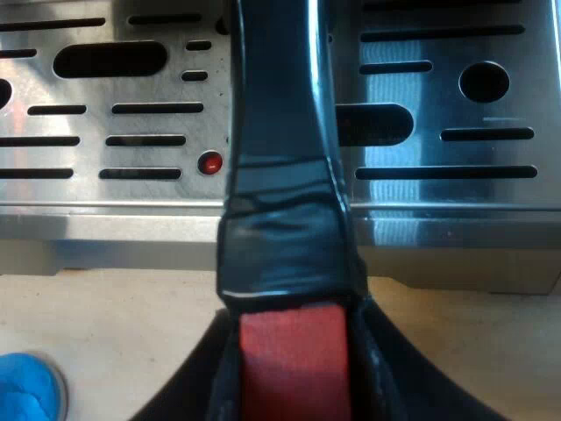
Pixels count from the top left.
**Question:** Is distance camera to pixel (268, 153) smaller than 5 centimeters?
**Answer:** No.

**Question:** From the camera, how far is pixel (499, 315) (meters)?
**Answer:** 0.242

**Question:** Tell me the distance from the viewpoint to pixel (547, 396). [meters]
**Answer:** 0.228

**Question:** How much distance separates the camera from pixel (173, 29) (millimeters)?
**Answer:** 252

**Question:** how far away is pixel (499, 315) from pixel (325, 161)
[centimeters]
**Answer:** 17.2

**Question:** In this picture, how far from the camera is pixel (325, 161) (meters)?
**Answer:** 0.104

